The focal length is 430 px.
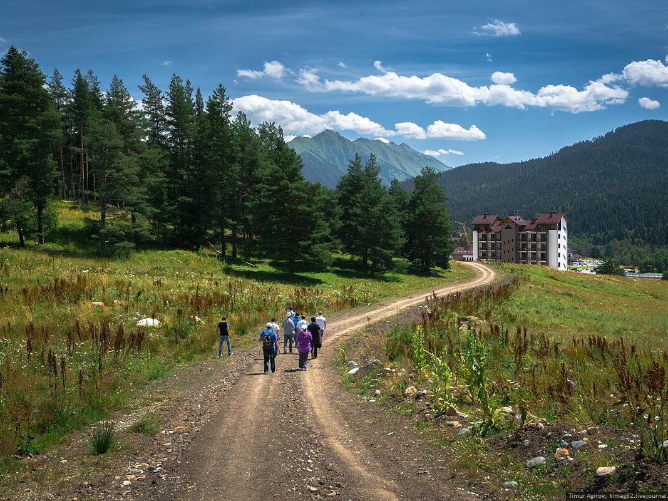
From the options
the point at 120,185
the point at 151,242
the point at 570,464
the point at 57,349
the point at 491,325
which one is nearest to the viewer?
the point at 570,464

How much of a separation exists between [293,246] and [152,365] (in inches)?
1103

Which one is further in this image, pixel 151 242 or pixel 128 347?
pixel 151 242

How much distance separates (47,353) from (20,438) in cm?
536

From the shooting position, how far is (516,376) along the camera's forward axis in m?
11.5

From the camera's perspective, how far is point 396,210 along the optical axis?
51383 mm

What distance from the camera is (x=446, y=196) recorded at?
60051 mm

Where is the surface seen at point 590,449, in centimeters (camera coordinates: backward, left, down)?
(-661, -398, 309)

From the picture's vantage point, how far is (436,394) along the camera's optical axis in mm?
9999

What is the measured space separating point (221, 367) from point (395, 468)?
9528mm

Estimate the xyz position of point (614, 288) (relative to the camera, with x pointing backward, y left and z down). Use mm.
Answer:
(-57146, -37669, 5081)

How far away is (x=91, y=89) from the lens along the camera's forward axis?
7035 centimetres

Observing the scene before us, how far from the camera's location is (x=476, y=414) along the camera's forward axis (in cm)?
912

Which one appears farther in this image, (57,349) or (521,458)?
(57,349)

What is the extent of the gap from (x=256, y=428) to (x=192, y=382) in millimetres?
5024

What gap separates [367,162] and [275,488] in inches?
2254

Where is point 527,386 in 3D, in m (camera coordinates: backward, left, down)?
(-10.32, -4.67, 3.29)

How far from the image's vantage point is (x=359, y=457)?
7.82 meters

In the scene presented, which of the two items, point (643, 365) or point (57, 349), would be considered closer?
point (643, 365)

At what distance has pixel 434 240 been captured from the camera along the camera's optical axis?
55.9 meters

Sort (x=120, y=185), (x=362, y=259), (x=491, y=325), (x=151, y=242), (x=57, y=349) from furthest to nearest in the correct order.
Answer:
(x=362, y=259)
(x=151, y=242)
(x=120, y=185)
(x=491, y=325)
(x=57, y=349)

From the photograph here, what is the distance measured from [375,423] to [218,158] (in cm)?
4268

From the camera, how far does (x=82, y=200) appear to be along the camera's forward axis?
5620 cm
